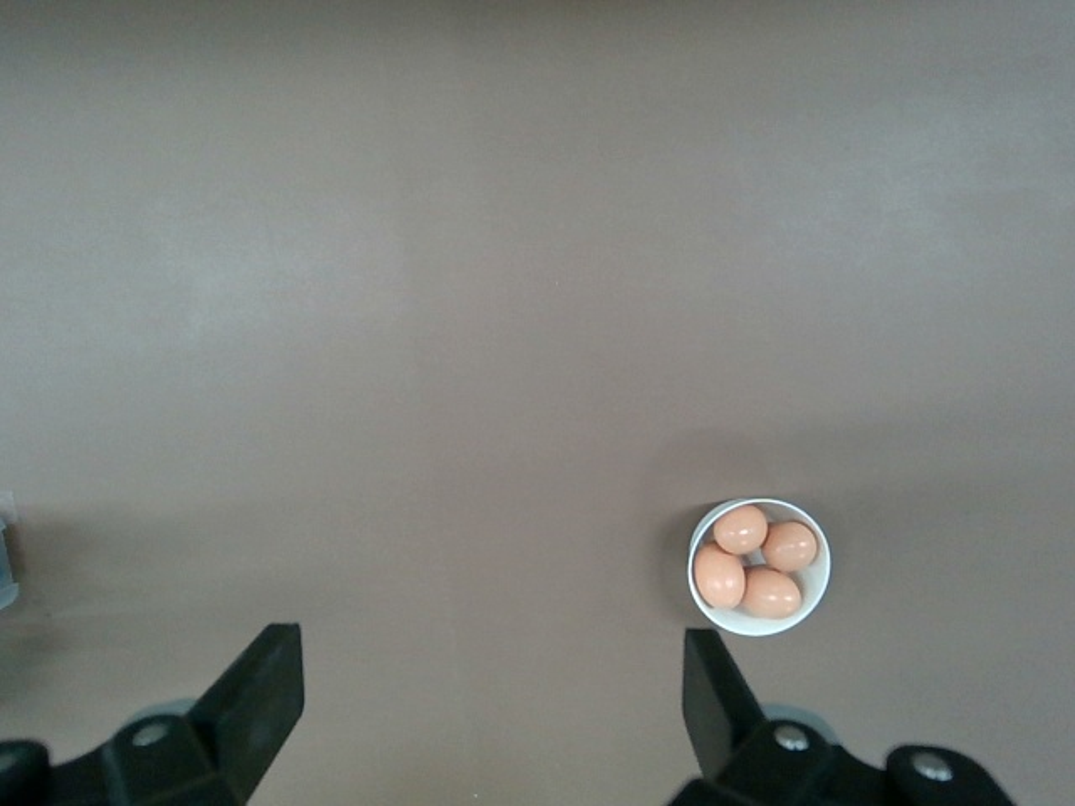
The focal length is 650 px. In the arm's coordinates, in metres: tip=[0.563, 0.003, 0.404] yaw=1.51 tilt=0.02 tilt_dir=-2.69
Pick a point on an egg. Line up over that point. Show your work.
Egg: pixel (718, 571)
Spot straight below the gripper: (529, 427)
Offset right in the picture: about 0.156 m
Offset up in the picture: about -0.119 m
Picture right, in the arm's axes = (cos(yaw), sin(yaw)) = (cos(1.51), sin(1.51)) = (0.061, 0.998)
Picture up, in the arm's axes = (-sin(yaw), cos(yaw)) = (-0.998, 0.061)
Move = offset right * picture right + offset up * picture up = 0.156 * (0.061, 0.998) + (-0.119) * (-0.998, 0.061) = (0.128, 0.148) m
Target = tip + move = (0.563, 0.003) + (0.128, 0.148) = (0.691, 0.151) m
Distance to move = sqrt(0.128^2 + 0.148^2) = 0.196 m
Already lined up (within 0.02 m)? 0.196 >= 0.02, so no
